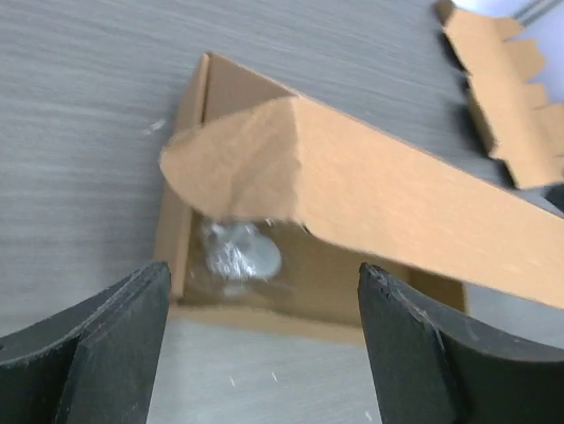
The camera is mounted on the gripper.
<question>Tell which is farther away: the surface at (396, 399) or the surface at (41, 1).</question>
<answer>the surface at (41, 1)</answer>
<question>the depth at the surface at (26, 92)?</question>
<answer>283 mm</answer>
<question>Let me know the depth of the surface at (485, 69).</question>
<answer>690 mm</answer>
<question>Distance between the surface at (26, 92) and the surface at (485, 69) please</question>
<answer>670 mm</answer>
<question>how far away is the surface at (137, 58) from the camera in this shot</question>
<answer>341 mm</answer>
<question>what depth is the surface at (421, 57) at</question>
<answer>586 mm</answer>
<question>depth from camera for the surface at (258, 135)</question>
<answer>156 mm</answer>
